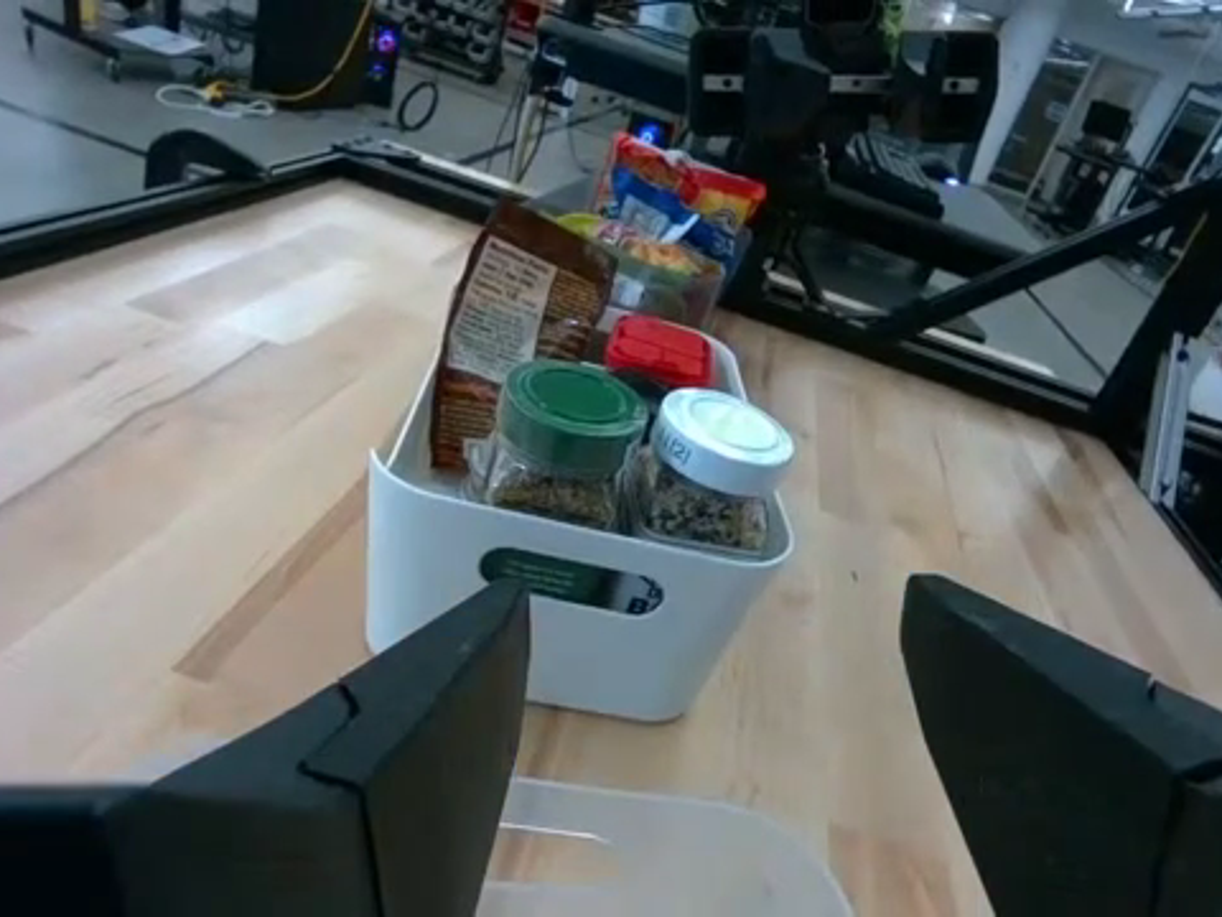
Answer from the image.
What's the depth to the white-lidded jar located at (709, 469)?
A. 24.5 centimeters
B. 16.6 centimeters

A

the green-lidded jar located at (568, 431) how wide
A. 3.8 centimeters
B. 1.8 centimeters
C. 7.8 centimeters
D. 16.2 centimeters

A

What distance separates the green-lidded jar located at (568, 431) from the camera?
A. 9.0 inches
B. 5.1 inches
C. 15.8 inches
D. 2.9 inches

A

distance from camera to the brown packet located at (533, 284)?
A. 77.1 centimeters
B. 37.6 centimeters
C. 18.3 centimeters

B

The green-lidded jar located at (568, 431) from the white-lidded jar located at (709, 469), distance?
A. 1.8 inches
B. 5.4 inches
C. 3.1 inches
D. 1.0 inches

A

